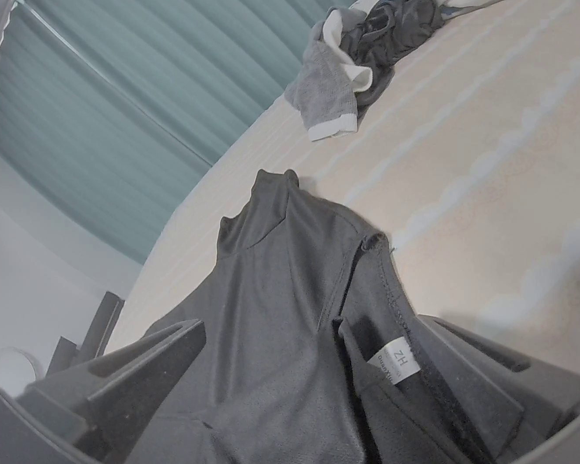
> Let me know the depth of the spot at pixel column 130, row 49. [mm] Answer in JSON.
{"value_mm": 1052}
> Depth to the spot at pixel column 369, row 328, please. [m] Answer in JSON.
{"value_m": 0.122}
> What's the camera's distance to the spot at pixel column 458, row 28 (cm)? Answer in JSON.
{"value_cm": 21.0}
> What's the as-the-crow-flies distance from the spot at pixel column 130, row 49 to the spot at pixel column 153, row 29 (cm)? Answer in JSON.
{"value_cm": 21.7}
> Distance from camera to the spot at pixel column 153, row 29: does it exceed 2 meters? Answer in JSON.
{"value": false}
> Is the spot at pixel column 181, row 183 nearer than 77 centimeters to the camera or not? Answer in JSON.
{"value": false}
